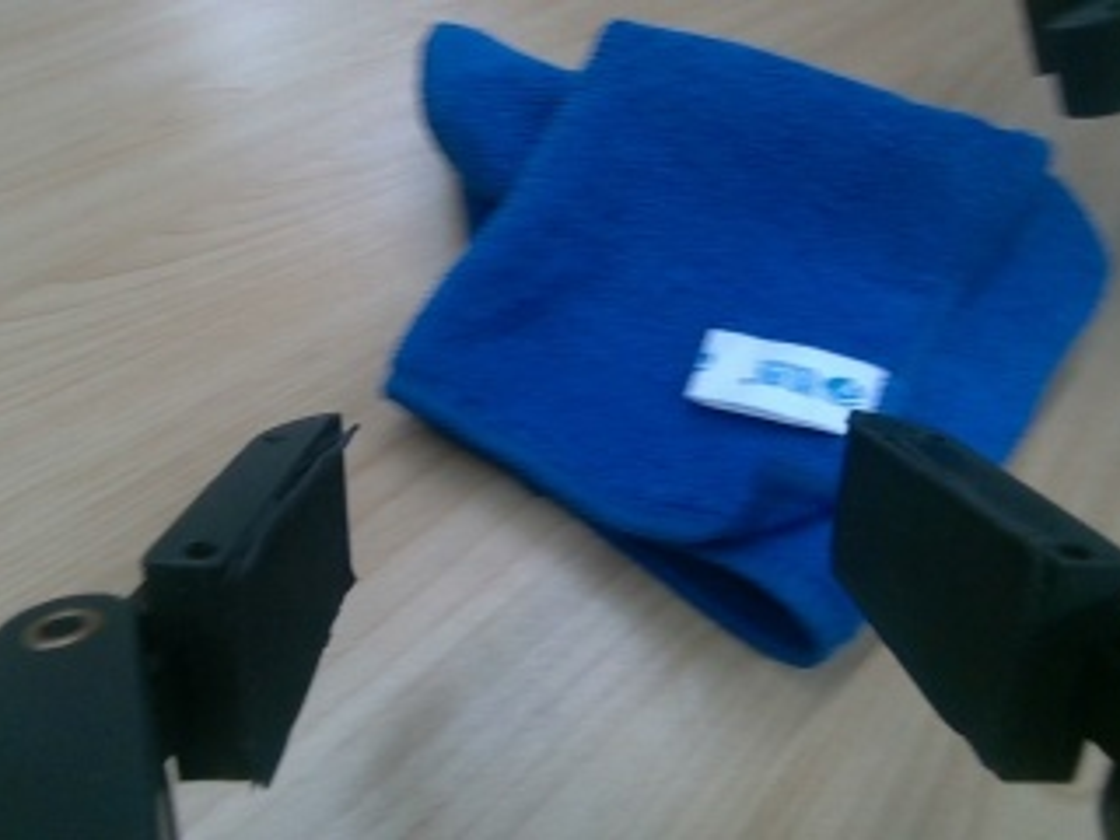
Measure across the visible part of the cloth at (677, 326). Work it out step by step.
Physical span ~ 13.1 cm
Edges: (462, 259), (1021, 433)
Span in the image = sqrt((1021 - 462)**2 + (433 - 259)**2) = 585 px
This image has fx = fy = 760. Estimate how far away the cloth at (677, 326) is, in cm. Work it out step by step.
Distance from the camera = focal length * physical span / span in the image = 760 * 13.1 / 585 = 17.0 cm
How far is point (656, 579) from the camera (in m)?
0.153
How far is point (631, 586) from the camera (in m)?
0.152
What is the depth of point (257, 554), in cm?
7.0
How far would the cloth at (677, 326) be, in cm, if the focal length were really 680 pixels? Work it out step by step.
Distance from the camera = focal length * physical span / span in the image = 680 * 13.1 / 585 = 15.2 cm
